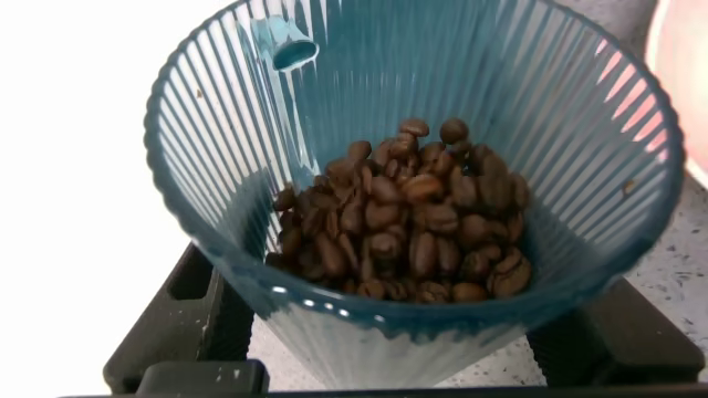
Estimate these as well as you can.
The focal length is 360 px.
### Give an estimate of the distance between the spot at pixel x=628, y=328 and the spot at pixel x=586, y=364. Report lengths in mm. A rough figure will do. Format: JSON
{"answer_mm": 11}

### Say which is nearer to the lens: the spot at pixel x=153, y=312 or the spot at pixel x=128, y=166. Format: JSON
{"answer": "spot at pixel x=153, y=312"}

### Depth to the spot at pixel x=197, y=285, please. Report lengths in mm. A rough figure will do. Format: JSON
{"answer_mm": 82}

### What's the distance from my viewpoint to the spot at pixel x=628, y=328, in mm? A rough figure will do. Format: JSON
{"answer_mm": 70}

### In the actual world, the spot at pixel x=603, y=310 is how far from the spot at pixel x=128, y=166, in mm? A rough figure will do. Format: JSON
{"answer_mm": 353}

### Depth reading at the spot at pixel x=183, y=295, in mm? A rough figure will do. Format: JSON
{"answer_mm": 79}

